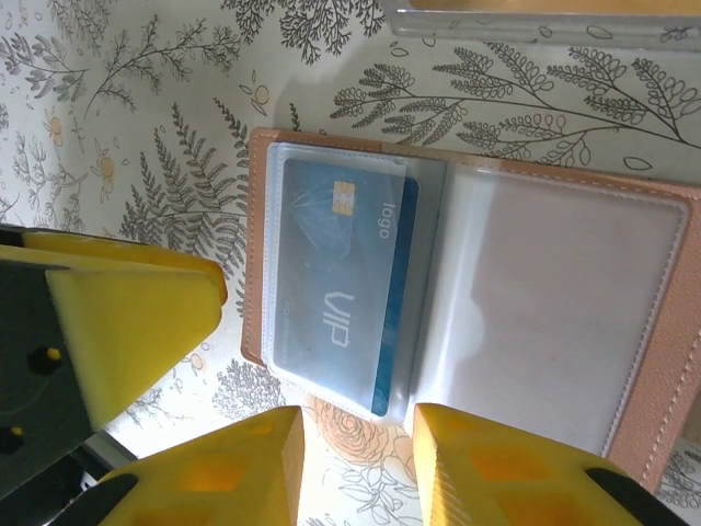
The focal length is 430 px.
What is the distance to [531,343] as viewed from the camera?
123 millimetres

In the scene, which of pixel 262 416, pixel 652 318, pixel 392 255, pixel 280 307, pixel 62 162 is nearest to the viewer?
pixel 262 416

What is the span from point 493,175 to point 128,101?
19.4 centimetres

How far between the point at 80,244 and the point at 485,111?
0.438 feet

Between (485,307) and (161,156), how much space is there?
6.88 inches

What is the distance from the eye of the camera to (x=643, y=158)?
11.0cm

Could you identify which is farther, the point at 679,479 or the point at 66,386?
the point at 679,479

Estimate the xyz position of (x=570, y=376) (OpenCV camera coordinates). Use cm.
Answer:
(6.1, 3.2, 11.9)

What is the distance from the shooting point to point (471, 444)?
0.07 m

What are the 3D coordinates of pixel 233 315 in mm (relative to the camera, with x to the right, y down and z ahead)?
(-59, 26, 209)

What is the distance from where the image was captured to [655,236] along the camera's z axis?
10.2 cm

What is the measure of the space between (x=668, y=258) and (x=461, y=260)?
0.05 meters

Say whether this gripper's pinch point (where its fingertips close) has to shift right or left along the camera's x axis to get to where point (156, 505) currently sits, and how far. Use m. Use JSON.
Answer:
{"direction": "left", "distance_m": 0.028}

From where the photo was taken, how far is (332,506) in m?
0.20

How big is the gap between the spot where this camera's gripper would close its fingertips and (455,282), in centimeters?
5.8

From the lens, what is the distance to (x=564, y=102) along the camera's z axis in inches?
4.60

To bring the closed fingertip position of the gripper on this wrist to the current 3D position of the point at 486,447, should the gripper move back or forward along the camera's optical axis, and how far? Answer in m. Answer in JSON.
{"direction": "back", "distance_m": 0.022}

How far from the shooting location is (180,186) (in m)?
0.21

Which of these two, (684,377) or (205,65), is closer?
(684,377)

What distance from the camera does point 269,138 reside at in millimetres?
174

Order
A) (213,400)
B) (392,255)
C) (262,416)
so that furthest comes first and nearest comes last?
(213,400) > (392,255) > (262,416)

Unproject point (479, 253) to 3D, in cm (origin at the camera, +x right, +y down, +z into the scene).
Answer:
(3.7, -0.3, 12.7)

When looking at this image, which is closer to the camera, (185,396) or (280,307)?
(280,307)

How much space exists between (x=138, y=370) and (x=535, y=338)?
104 millimetres

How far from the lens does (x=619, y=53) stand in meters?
0.11

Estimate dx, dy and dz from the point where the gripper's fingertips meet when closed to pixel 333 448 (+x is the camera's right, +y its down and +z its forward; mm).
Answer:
(-10, 48, 97)

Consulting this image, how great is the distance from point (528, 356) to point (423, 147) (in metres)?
0.07
